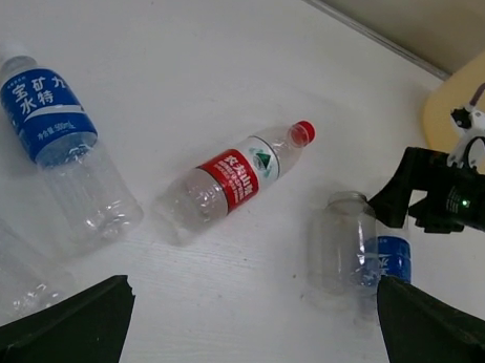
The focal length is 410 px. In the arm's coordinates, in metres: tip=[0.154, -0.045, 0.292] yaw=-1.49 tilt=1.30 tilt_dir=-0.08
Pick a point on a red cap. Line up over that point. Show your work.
Red cap: at (306, 125)
Going straight down, the gripper lands at: (111, 351)
Offset right in the picture ~ 0.201 m
Offset up in the picture ~ 0.296 m
Picture right, in the arm's axes = (cos(yaw), sin(yaw)) = (cos(-1.49), sin(-1.49)) = (0.081, -0.997)
Picture up, in the arm's axes = (-sin(yaw), cos(yaw)) = (0.997, 0.081)
Move = offset right * picture right + offset up * picture up = 0.201 * (0.081, -0.997) + 0.296 * (0.997, 0.081) = (0.311, -0.176) m
New position = tip + move = (0.154, -0.045) + (0.311, -0.176) = (0.465, -0.221) m
Distance to move = sqrt(0.311**2 + (-0.176)**2) = 0.357 m
Lined up already (within 0.02 m)? 0.357 >= 0.02, so no
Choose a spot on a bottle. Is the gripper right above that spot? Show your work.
Bottle: at (54, 128)
Going straight down, the gripper lands at: (111, 351)
Offset right in the picture ~ -0.083 m
Offset up in the picture ~ 0.182 m
Picture right, in the arm's axes = (cos(yaw), sin(yaw)) = (cos(-1.49), sin(-1.49)) = (0.081, -0.997)
Picture up, in the arm's axes = (-sin(yaw), cos(yaw)) = (0.997, 0.081)
Move = offset right * picture right + offset up * picture up = -0.083 * (0.081, -0.997) + 0.182 * (0.997, 0.081) = (0.175, 0.097) m
New position = tip + move = (0.154, -0.045) + (0.175, 0.097) = (0.329, 0.052) m
Distance to move = sqrt(0.175**2 + 0.097**2) = 0.200 m
Lined up (within 0.02 m)? 0.200 >= 0.02, so no
